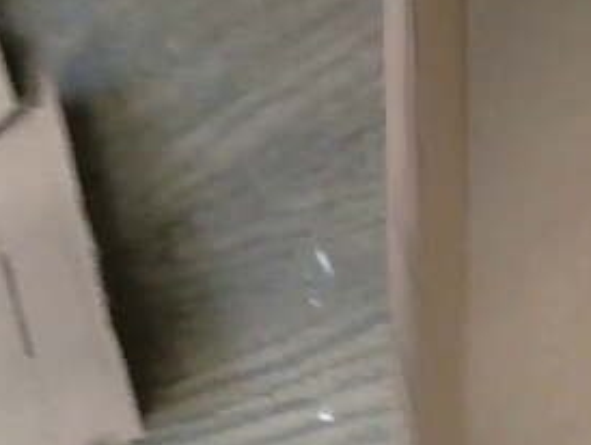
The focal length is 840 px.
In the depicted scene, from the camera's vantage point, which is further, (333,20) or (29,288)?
(29,288)

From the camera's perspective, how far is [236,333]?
1.235 feet

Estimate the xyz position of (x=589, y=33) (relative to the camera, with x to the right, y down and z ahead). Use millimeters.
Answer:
(81, -52, 224)

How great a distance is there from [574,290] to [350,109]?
0.414 feet

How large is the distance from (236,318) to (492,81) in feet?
0.586

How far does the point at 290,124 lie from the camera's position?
1.142ft

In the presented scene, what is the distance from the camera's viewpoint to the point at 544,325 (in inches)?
9.58

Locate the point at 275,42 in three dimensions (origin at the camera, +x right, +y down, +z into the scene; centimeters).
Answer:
(-0.8, -7.5, 35.0)

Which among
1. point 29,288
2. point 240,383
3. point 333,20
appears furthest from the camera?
point 29,288

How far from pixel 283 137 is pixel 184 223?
7.1cm

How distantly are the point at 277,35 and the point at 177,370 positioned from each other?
0.533 ft

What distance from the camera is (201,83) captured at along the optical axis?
1.244 ft

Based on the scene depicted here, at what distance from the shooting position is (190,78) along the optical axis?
0.383 m

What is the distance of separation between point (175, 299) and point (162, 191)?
0.051m

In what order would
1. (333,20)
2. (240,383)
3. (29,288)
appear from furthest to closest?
(29,288), (240,383), (333,20)

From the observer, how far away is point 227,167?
1.221 ft

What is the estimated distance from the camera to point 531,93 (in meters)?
0.234

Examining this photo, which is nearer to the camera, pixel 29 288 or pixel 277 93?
pixel 277 93

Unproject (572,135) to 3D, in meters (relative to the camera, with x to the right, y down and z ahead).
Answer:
(0.078, -0.024, 0.230)

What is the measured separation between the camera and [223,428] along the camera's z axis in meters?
0.385

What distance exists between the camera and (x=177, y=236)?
39.5 cm

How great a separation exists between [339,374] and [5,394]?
0.238 meters
